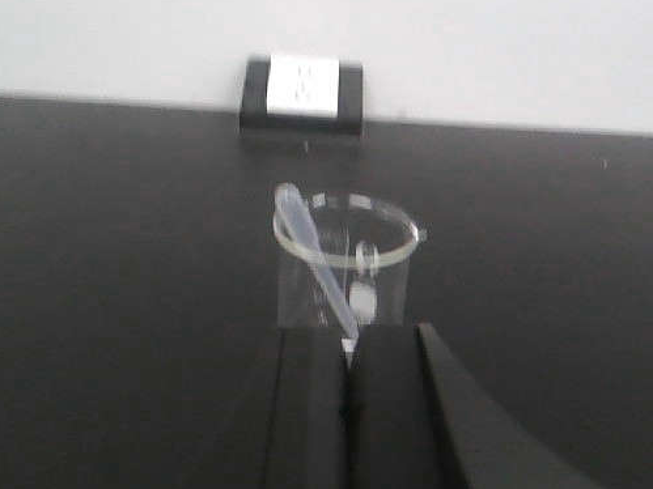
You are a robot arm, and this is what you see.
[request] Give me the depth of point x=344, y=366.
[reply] 10.7 centimetres
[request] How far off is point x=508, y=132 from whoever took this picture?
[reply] 81.8 centimetres
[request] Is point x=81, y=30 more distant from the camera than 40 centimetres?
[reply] yep
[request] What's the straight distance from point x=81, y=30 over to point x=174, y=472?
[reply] 65.3 centimetres
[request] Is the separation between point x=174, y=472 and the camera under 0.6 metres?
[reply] yep
